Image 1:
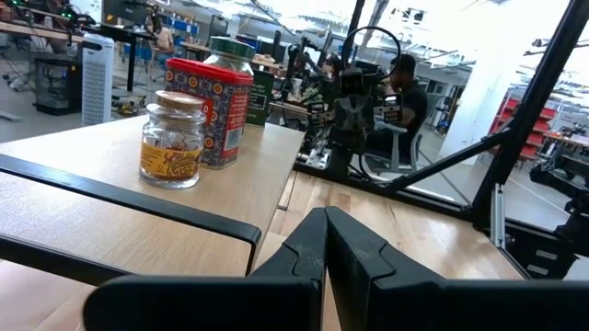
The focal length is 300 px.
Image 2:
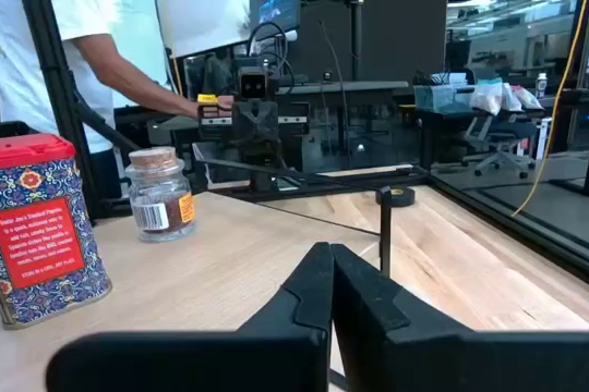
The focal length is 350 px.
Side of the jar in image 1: left.
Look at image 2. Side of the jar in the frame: left.
